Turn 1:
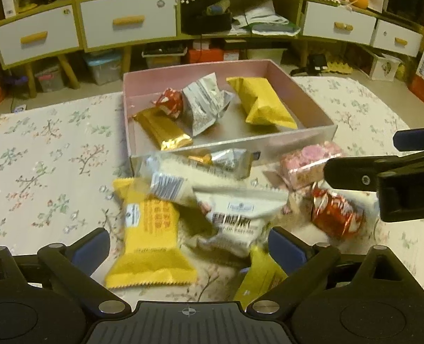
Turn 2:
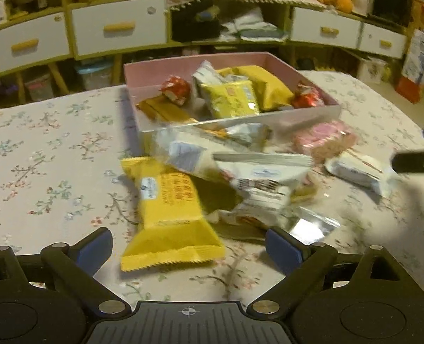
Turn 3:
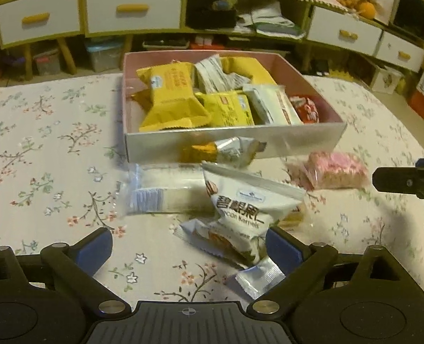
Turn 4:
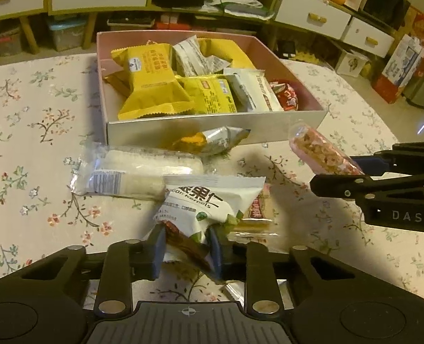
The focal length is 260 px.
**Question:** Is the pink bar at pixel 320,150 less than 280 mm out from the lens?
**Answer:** yes

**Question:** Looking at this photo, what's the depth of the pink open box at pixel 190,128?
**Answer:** About 231 mm from the camera.

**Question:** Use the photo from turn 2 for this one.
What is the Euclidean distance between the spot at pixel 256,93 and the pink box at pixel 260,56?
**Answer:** About 141 mm.

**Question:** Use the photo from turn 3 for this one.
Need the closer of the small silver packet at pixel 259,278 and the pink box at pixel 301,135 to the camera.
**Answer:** the small silver packet

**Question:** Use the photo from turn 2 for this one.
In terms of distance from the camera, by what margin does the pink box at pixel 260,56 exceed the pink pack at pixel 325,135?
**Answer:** The gap is 159 mm.

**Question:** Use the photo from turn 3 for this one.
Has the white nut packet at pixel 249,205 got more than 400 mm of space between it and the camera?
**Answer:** no

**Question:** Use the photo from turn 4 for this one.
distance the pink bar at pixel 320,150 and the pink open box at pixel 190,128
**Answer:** Just about 114 mm.

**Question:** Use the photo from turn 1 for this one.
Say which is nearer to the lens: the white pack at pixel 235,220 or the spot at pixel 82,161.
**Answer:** The white pack at pixel 235,220, it seems.

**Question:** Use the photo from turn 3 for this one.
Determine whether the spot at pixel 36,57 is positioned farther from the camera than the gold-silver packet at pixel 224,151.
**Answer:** yes

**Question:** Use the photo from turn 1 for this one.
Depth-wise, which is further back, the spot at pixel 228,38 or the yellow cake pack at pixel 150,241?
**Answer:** The spot at pixel 228,38 is further.

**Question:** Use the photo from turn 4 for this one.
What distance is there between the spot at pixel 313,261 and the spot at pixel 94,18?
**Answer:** Around 1089 mm.

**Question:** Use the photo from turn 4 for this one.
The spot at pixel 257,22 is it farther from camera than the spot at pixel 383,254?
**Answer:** yes

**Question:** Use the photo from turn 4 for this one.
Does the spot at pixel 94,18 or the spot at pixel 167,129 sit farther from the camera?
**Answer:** That's the spot at pixel 94,18.

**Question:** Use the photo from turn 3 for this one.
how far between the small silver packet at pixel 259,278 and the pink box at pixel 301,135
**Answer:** Roughly 165 mm.

